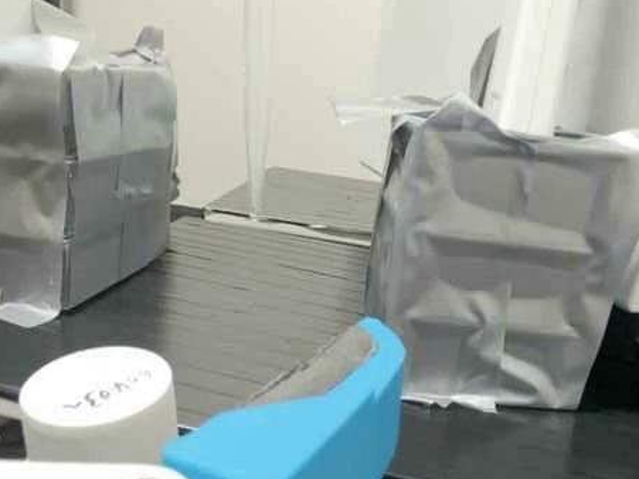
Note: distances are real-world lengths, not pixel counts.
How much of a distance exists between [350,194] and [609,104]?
361 mm

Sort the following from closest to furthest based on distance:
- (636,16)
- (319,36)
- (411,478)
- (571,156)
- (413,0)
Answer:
(411,478)
(571,156)
(636,16)
(413,0)
(319,36)

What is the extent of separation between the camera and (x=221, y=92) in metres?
1.059

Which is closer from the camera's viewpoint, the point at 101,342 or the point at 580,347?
the point at 580,347

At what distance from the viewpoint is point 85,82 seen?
11.04 inches

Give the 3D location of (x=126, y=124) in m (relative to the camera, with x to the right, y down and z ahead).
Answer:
(-0.096, -0.057, 0.316)

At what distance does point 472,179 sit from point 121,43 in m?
0.987

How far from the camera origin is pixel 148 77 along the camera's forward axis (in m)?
0.332

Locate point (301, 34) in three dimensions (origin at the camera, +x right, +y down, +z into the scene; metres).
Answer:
(-0.029, -0.326, 1.007)

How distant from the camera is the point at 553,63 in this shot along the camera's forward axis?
0.221 meters

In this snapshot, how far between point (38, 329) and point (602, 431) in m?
0.248

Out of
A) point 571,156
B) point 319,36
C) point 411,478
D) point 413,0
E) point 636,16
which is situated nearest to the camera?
point 411,478

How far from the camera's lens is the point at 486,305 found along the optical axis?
0.809 feet

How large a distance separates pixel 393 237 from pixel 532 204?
54 millimetres

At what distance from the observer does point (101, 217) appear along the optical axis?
1.015 feet

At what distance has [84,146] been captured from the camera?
11.26 inches

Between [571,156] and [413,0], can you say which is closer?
[571,156]

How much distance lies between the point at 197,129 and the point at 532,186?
917 millimetres

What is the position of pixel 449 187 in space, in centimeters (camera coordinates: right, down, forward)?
(4.9, -2.0, 23.3)

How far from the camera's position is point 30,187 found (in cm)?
28.3

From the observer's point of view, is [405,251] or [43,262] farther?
[43,262]

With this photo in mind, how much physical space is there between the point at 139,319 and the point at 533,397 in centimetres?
18.7

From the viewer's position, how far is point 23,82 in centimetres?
27.0
